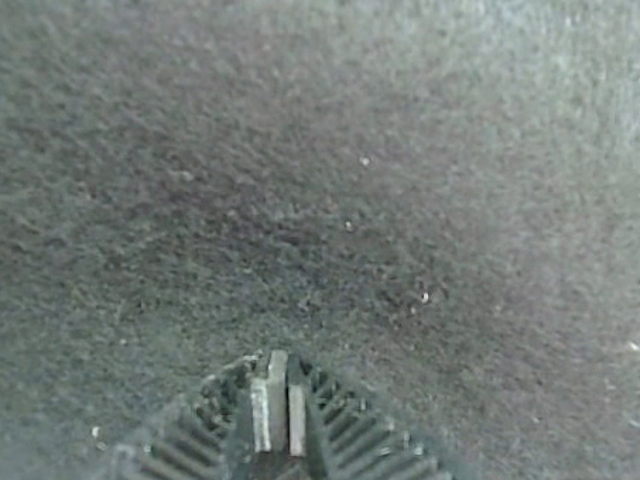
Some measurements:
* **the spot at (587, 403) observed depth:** 14.7cm
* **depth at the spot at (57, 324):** 14.2cm
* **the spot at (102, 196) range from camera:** 13.4cm
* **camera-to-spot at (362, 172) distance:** 13.3cm
